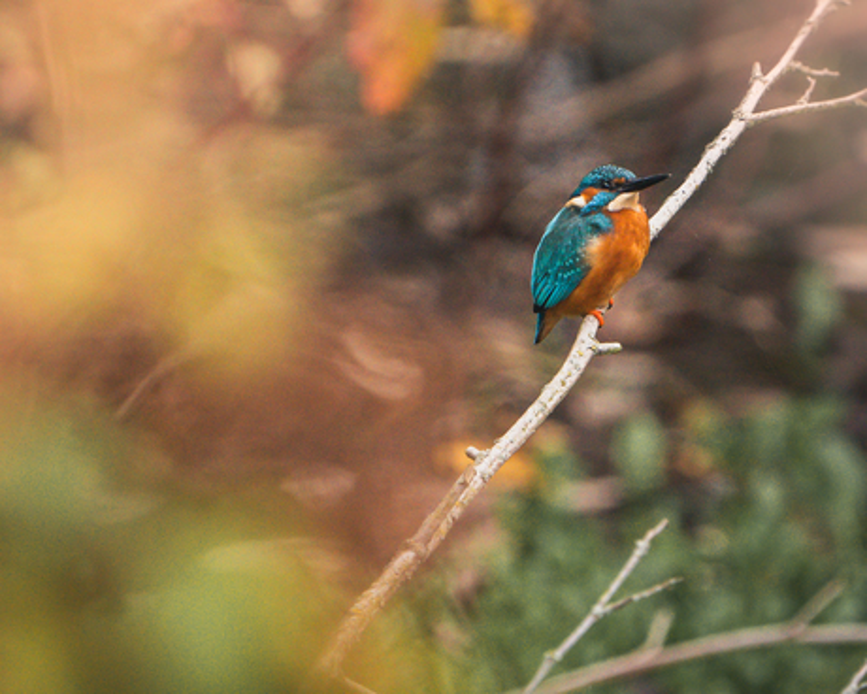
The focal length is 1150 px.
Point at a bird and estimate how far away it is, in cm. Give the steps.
Position in the image: (590, 247)
Edge pixels: (536, 342), (632, 172)
Apparent size = √((632 - 536)² + (342 - 172)²) = 195 px
Physical size ≈ 13.2 cm
Distance from the camera = focal length · physical size / apparent size = 1150 · 13.2 / 195 = 77.8 cm
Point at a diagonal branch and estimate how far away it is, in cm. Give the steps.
Position in the image: (462, 498)
Edge pixels: (319, 668), (598, 325)
Apparent size = √((598 - 319)² + (668 - 325)²) = 442 px
Physical size ≈ 27.5 cm
Distance from the camera = focal length · physical size / apparent size = 1150 · 27.5 / 442 = 71.5 cm
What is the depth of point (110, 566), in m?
0.902
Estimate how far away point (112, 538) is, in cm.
92.7
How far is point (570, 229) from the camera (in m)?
0.795
